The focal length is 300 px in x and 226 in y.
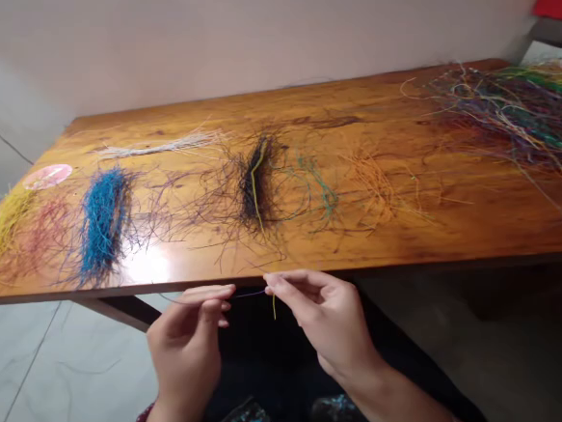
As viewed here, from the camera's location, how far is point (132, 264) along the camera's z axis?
43.0 centimetres

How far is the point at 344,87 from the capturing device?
2.557 feet

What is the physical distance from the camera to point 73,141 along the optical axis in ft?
2.336

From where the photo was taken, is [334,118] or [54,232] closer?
[54,232]

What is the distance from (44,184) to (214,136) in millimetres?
390

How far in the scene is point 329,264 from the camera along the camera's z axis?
41.4 cm

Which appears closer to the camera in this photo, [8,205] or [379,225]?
[379,225]

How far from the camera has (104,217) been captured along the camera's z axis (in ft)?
1.515

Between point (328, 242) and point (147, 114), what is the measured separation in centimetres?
68.1

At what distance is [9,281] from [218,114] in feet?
2.006

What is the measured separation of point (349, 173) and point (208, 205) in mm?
249

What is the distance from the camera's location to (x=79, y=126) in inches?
30.25

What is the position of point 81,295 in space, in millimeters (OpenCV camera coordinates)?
(-277, 154, 413)

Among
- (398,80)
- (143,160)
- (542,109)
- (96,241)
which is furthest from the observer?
(398,80)

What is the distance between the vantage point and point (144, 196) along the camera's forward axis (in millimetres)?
530

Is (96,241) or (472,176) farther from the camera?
(472,176)

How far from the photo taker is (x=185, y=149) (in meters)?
0.624

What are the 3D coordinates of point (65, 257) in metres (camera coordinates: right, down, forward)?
(-0.332, 0.096, 0.445)

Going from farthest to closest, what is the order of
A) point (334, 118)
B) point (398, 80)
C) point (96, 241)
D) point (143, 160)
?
1. point (398, 80)
2. point (334, 118)
3. point (143, 160)
4. point (96, 241)

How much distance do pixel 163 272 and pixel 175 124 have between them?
0.519 m

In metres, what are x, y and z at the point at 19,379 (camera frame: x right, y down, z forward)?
(-0.901, 0.759, 1.044)

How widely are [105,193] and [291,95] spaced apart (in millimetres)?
566

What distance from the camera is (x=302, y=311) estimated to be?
0.290m
